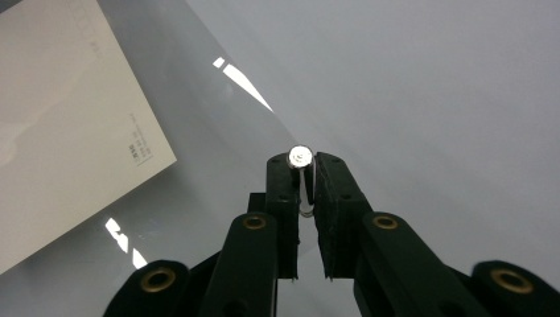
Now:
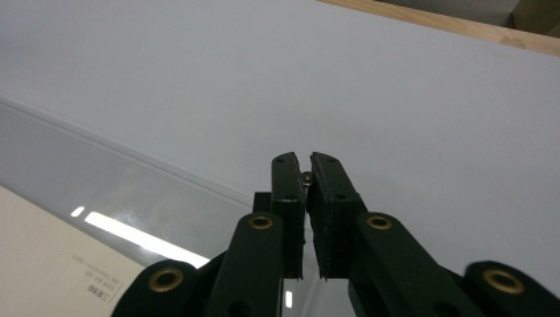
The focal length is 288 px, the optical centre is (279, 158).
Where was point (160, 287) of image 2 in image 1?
on the gripper
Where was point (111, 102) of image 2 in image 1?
[315, 82]
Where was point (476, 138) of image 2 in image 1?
out of view
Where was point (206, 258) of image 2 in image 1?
hidden
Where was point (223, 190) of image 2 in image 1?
[423, 215]
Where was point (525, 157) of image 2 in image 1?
out of view
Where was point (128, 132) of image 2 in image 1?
[331, 122]
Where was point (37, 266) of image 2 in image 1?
hidden
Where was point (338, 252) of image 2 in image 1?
on the gripper
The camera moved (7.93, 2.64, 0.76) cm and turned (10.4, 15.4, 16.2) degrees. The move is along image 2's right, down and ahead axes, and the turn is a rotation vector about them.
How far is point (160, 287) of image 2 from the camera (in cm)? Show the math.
Same point in image 1: it moves with the camera, so can't triangulate
Estimated depth ≈ 5.4 cm
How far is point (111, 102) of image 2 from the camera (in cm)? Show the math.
Same point in image 1: (315, 82)
Lens distortion: small
Without the rotation = (315, 82) rotated by (-10.4, -15.4, -16.2) degrees = (223, 139)
Disparity in x = 223 - 111 = 112 px
Pixels from centre = 223 - 279 = -56 px
Depth = (focal length * move right - pixels from centre * move ahead) / disparity = (288 * 7.93 - (-56) * 0.76) / 112 = (2283.84 - (-42.56)) / 112 = 2326.4 / 112 = 20.8 cm
